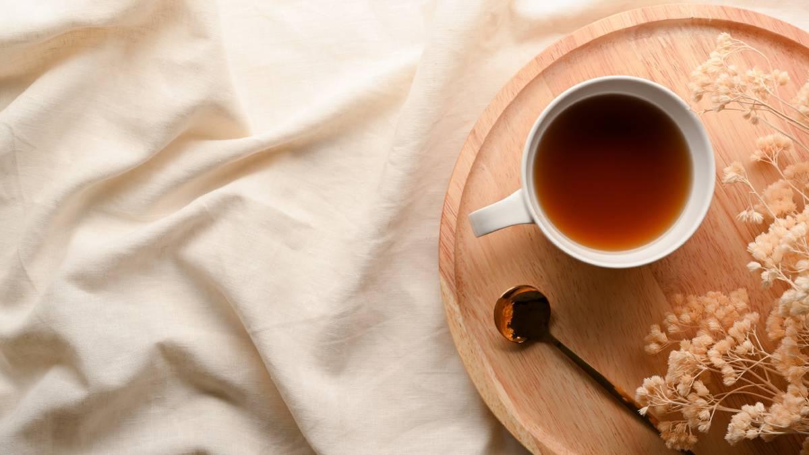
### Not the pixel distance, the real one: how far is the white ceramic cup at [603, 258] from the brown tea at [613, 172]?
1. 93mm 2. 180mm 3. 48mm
3

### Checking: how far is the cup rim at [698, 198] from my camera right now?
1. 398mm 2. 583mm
1

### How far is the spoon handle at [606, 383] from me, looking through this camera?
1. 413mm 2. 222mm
1

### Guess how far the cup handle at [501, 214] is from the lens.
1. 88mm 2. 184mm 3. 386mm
3

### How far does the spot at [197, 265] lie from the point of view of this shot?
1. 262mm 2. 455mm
2

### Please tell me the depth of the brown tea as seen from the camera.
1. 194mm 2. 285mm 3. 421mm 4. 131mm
3

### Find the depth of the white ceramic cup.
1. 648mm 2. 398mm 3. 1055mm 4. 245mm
2

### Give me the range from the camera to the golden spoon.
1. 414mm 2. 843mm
1

